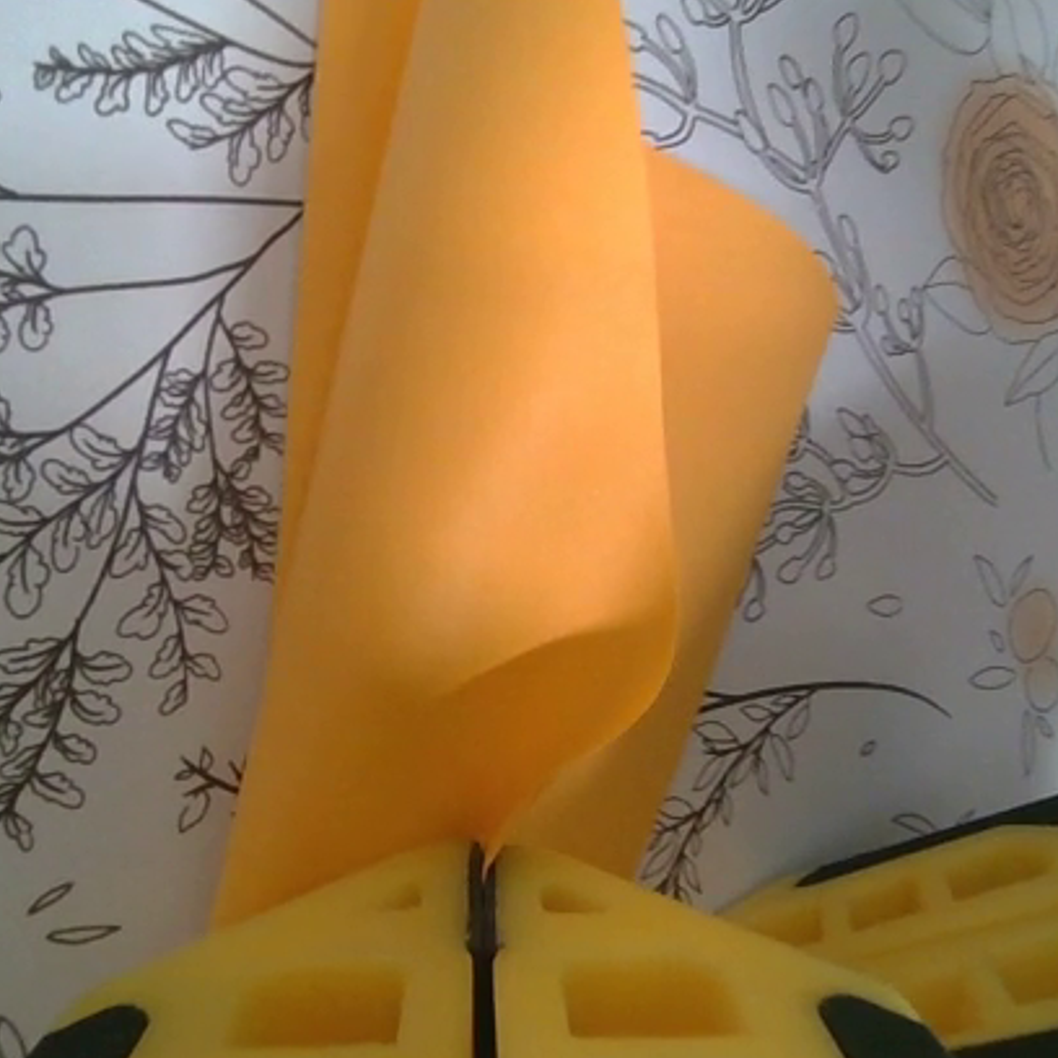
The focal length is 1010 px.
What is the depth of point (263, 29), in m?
0.095
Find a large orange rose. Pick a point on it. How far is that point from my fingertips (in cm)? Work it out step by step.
Where the fingertips would meet: pixel (482, 892), depth ≈ 9.4 cm
Large orange rose: pixel (1015, 164), depth ≈ 15.4 cm
Forward = object depth − fingertip depth = 15.4 − 9.4 = 6.0 cm
Right of the fingertips ≈ 8.3 cm
Down from the fingertips ≈ -9.0 cm
Distance = √(forward² + right² + down²) = √(6.0² + 8.3² + (-9.0)²) = 13.6 cm
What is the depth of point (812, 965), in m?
0.067
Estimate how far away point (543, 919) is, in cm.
7.4
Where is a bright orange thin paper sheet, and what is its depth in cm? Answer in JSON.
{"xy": [561, 338], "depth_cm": 10.1}
